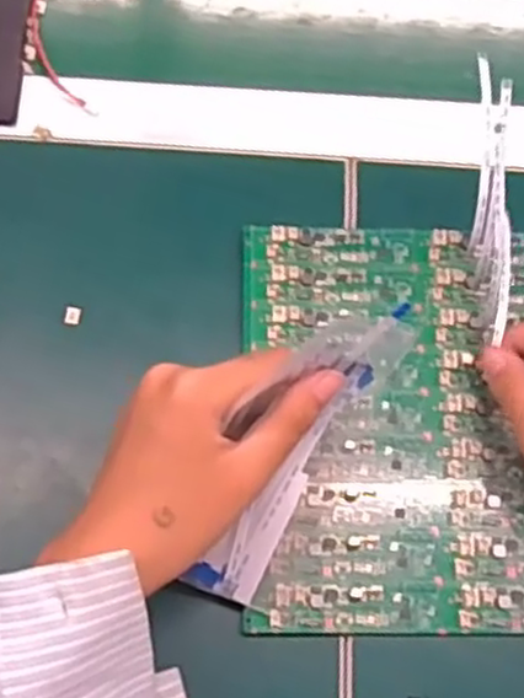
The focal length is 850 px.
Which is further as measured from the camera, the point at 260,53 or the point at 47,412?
the point at 260,53

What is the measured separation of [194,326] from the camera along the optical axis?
1.397 ft

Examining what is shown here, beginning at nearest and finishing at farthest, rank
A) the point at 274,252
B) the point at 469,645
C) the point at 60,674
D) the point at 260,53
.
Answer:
the point at 60,674 < the point at 469,645 < the point at 274,252 < the point at 260,53

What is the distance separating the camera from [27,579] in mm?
312

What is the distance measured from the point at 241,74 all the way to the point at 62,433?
0.228 metres

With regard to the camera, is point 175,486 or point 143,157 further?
point 143,157

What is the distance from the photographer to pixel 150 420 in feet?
1.075

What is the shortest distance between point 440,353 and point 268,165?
0.137 m

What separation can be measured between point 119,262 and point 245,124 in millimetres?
108

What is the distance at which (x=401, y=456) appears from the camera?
40.5 cm

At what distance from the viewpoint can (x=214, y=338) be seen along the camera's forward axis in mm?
424

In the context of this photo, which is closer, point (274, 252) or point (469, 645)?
point (469, 645)

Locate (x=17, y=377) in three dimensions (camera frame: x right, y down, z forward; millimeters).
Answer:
(-121, 14, 418)

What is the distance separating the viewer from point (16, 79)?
0.466 meters

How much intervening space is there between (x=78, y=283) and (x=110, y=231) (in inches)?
1.27

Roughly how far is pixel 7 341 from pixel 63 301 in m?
0.034

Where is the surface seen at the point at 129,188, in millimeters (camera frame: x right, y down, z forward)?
(-70, -86, 448)

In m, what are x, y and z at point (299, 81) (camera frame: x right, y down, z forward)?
(0.021, -0.154, 0.483)

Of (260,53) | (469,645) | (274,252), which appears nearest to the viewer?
(469,645)

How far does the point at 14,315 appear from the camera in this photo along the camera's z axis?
16.73 inches

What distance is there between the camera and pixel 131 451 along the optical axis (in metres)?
0.331

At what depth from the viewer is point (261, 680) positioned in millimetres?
379
